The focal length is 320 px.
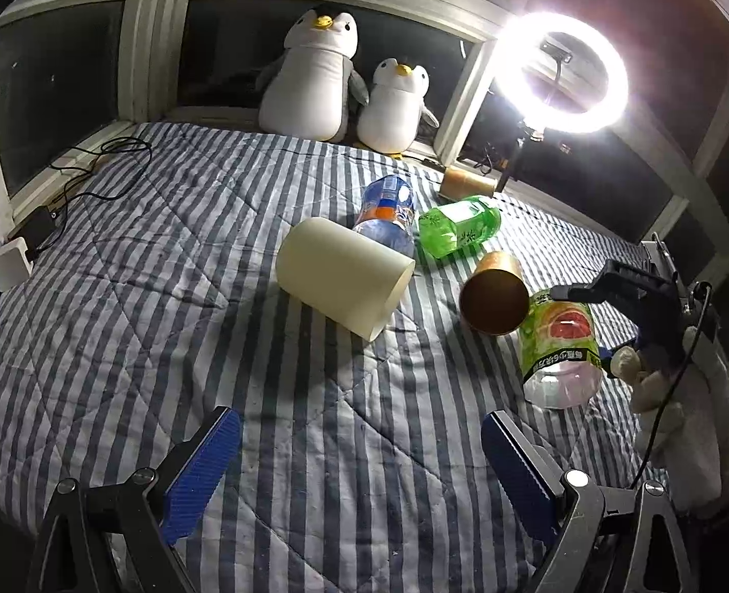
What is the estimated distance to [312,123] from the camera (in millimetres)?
520

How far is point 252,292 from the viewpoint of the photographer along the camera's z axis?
0.878ft

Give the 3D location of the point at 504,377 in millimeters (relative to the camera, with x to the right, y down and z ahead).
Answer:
(137, 78, 280)

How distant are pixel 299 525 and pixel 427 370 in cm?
16.3

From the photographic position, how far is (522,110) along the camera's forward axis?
1.714 ft

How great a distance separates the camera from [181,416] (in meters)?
0.18

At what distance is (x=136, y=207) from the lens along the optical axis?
30.6 cm

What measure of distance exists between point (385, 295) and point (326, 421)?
99mm

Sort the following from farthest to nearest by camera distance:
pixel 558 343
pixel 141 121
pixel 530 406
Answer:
pixel 141 121 → pixel 530 406 → pixel 558 343

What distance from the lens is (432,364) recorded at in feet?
0.88

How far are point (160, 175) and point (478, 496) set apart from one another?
0.53 meters

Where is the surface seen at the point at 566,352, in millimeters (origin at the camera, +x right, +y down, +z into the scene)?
(173, 44, 227)

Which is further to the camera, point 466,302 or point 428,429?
point 466,302

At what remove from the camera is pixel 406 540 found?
161 millimetres

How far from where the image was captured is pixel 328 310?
0.804 feet

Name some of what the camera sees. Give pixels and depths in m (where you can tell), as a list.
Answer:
- ring light (562,73)
- orange paper cup (495,298): 0.311 m
- blue Arctic Ocean cup (388,214): 0.301 m
- striped quilt (206,355): 0.215 m
- green grapefruit-label bottle (559,350): 0.231 m
- cream cup (342,278): 0.230 m

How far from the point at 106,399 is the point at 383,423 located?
0.21 m

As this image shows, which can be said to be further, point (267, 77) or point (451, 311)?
point (267, 77)
